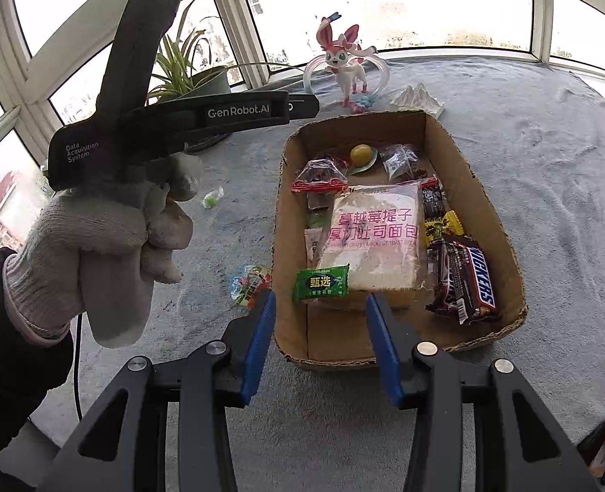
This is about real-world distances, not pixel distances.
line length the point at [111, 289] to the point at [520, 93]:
0.704 m
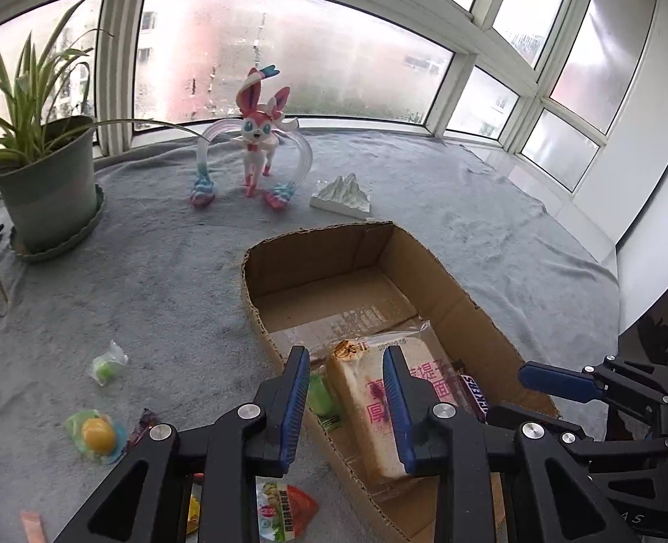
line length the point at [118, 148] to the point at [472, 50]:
0.930 m
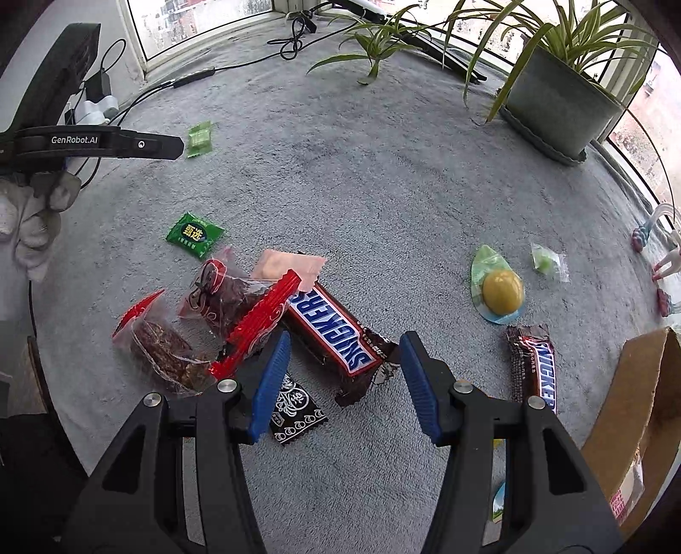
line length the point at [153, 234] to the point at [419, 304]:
0.197 m
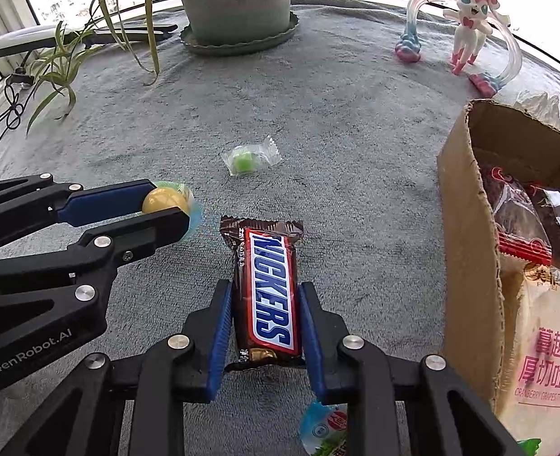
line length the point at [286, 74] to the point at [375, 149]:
0.120 m
